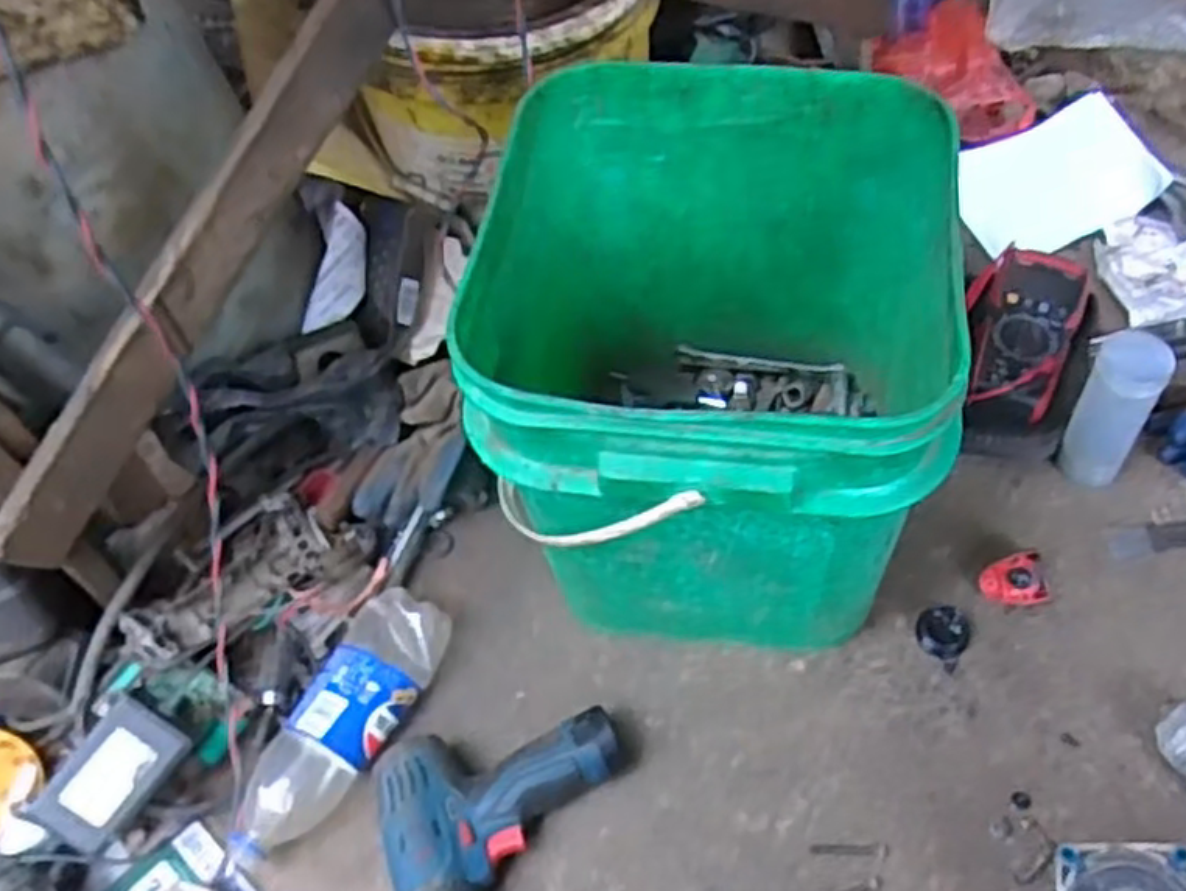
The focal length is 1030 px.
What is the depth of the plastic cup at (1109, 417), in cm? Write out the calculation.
Opposite edges: (1152, 333), (1070, 480)
Actual span ~ 14.1 cm
Span in pixels = sqrt((1152 - 1070)**2 + (480 - 333)**2) = 168 px
Distance = focal length * actual span / span in pixels = 1030 * 14.1 / 168 = 86.4 cm
